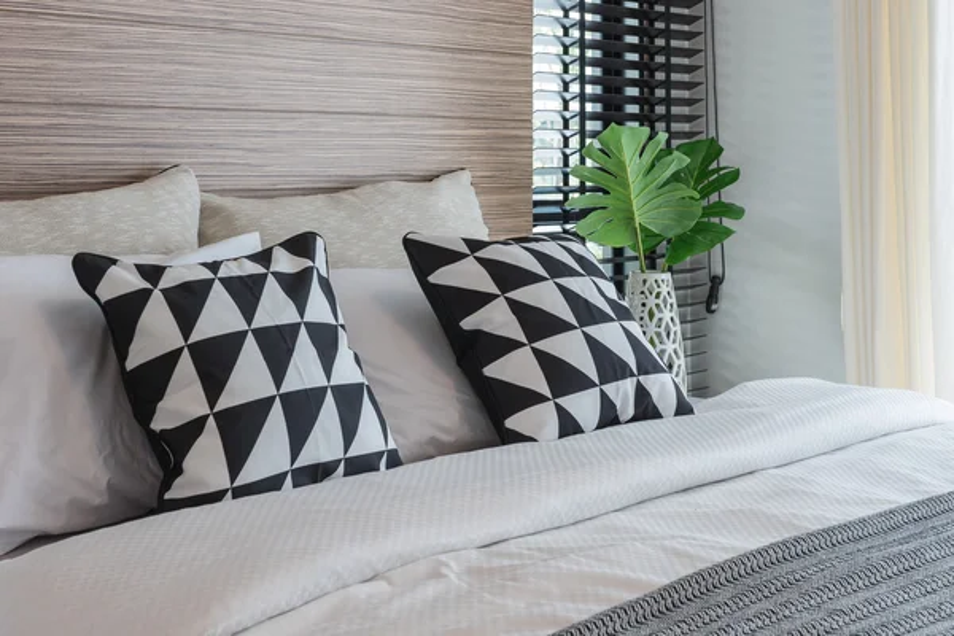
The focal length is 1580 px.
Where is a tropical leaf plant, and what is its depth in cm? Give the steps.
Position in the image: (635, 191)
Opposite edges: (604, 131), (660, 242)
Apparent size = √((660 − 604)² + (242 − 131)²) = 124 px
Physical size ≈ 28.0 cm
Distance = focal length × physical size / apparent size = 1580 × 28.0 / 124 = 356.8 cm
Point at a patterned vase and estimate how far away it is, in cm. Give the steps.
Position in the image: (659, 317)
Opposite edges: (641, 272), (684, 388)
Apparent size = √((684 − 641)² + (388 − 272)²) = 124 px
Physical size ≈ 28.2 cm
Distance = focal length × physical size / apparent size = 1580 × 28.2 / 124 = 359.3 cm
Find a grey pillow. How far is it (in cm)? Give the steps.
Position in the image: (352, 218)
Opposite edges: (199, 224), (482, 215)
Apparent size = √((482 − 199)² + (224 − 215)²) = 283 px
Physical size ≈ 54.2 cm
Distance = focal length × physical size / apparent size = 1580 × 54.2 / 283 = 302.6 cm
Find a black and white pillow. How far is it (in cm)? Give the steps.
Position in the image: (239, 371)
Opposite edges: (77, 256), (382, 469)
Apparent size = √((382 − 77)² + (469 − 256)²) = 372 px
Physical size ≈ 56.6 cm
Distance = focal length × physical size / apparent size = 1580 × 56.6 / 372 = 240.4 cm
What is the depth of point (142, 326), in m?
2.38
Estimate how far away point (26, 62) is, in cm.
280.8
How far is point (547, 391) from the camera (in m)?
2.61
